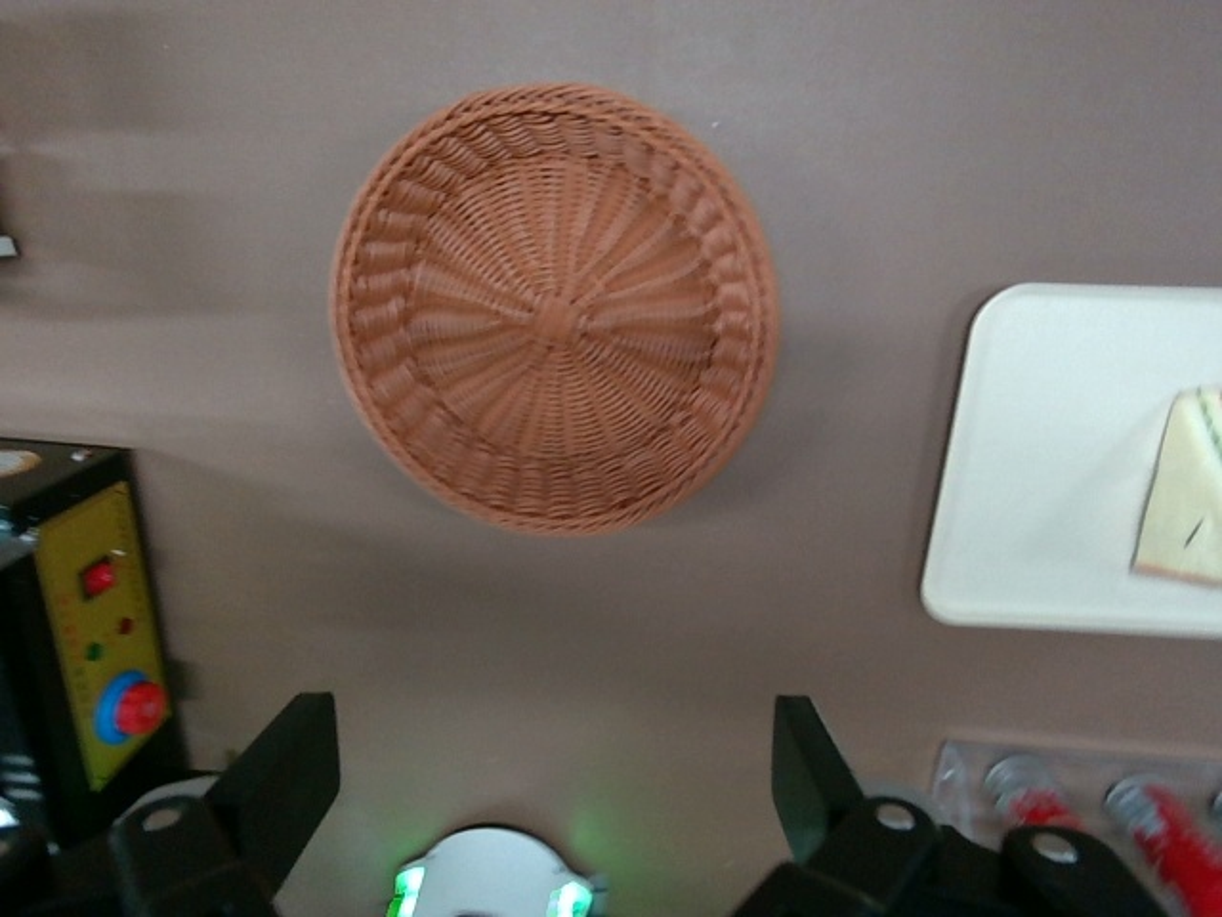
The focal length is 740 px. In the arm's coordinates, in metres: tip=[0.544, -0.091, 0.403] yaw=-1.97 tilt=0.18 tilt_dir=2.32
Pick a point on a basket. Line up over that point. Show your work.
Basket: at (554, 306)
Where the gripper would land: (636, 363)
Error right in the image ≈ -0.057 m
Error up in the image ≈ 0.040 m
Image right, in the arm's axes = (cos(yaw), sin(yaw)) = (cos(-1.97), sin(-1.97)) = (-0.389, -0.921)
Image up, in the arm's axes = (-sin(yaw), cos(yaw)) = (0.921, -0.389)
Move = error right × image right + error up × image up = -0.057 × (-0.389, -0.921) + 0.040 × (0.921, -0.389) = (0.059, 0.037) m
Goal = tip + move = (0.544, -0.091) + (0.059, 0.037) = (0.603, -0.054) m
Distance to move = √(0.059² + 0.037²) = 0.070 m
Lined up before the move (within 0.02 m)? 0.070 ≥ 0.02, so no
